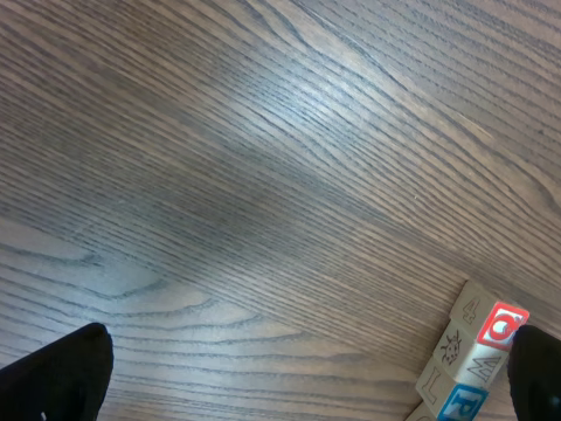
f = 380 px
Comparing the surface at (168, 333) and the surface at (560, 372), the more distant object is the surface at (168, 333).
Comparing the surface at (56, 374) with the surface at (476, 145), the nearer to the camera is the surface at (56, 374).
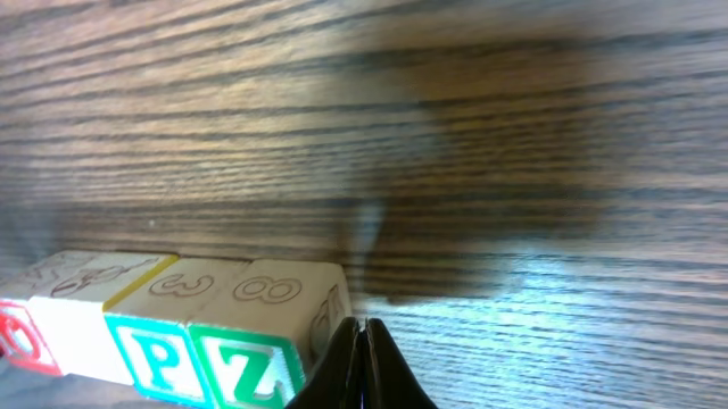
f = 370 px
Comparing the surface at (561, 30) and the surface at (346, 266), the more distant object is the surface at (346, 266).
